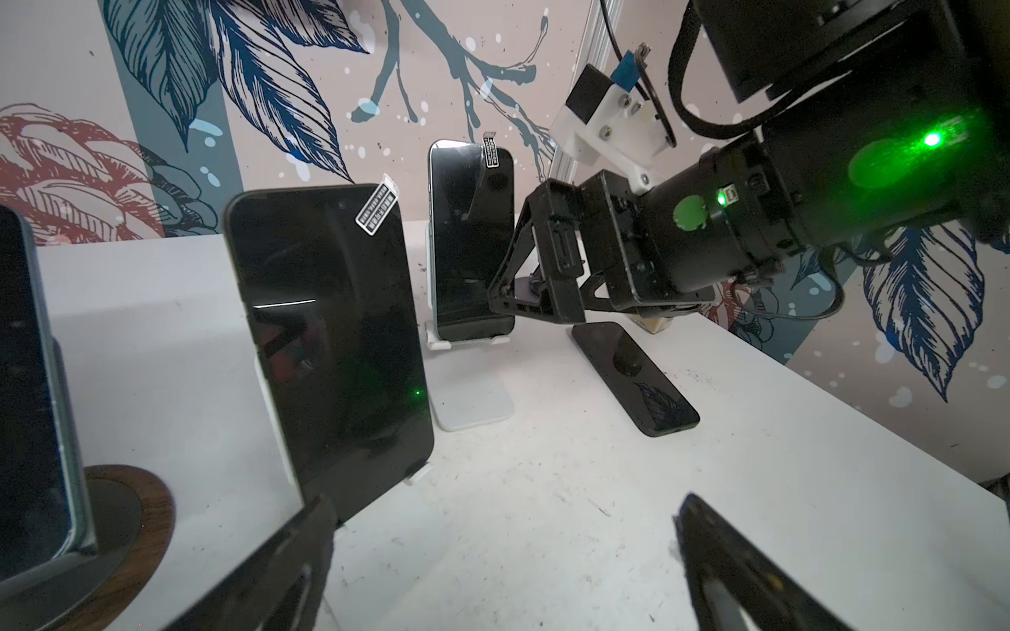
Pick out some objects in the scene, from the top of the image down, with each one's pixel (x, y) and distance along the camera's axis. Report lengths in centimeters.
black smartphone: [472, 223]; 28.2 cm
black smartphone: [328, 300]; 15.5 cm
white phone stand: [464, 393]; 30.6 cm
black smartphone: [654, 404]; 34.6 cm
round wooden wireless charger: [133, 510]; 18.4 cm

